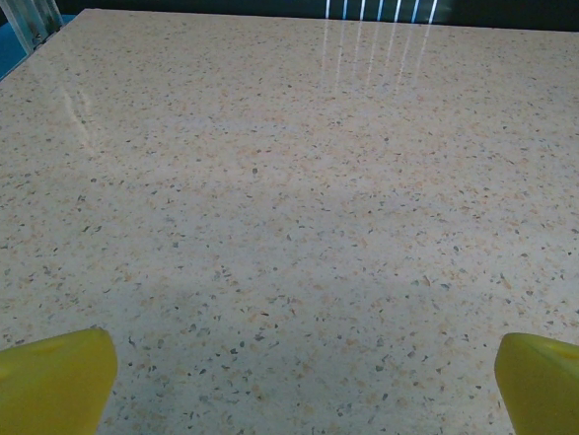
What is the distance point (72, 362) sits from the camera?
0.080 m

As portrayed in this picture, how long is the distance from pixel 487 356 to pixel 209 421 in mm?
119

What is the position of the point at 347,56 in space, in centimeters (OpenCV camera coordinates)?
(5.3, -14.6, 34.5)

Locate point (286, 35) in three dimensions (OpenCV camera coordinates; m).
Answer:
(-0.003, -0.179, 0.373)

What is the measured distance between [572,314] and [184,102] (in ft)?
0.912

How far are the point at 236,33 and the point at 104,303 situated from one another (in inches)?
11.68

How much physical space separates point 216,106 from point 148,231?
0.406 ft

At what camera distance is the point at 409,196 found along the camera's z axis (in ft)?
0.747

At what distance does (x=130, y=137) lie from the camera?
26.4cm

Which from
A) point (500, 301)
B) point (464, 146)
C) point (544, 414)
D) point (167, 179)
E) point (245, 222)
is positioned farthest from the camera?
point (464, 146)

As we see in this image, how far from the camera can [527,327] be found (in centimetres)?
17.3

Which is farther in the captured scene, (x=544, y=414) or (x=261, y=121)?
(x=261, y=121)

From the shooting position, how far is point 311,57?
343mm

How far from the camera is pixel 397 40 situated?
1.206ft

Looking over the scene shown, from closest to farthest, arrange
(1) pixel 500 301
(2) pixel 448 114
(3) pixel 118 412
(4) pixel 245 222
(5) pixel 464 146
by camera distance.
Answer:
(3) pixel 118 412 → (1) pixel 500 301 → (4) pixel 245 222 → (5) pixel 464 146 → (2) pixel 448 114

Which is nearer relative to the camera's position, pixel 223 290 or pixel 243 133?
pixel 223 290

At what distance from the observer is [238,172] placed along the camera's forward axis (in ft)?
0.792

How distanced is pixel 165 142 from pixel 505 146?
23.4cm

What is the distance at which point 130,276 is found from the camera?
0.626 ft

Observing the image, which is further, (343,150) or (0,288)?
(343,150)

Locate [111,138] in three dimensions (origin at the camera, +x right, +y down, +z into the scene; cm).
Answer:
(-12.1, -5.4, 26.3)

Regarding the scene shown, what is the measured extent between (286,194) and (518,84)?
0.236m

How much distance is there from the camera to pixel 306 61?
33.7 cm
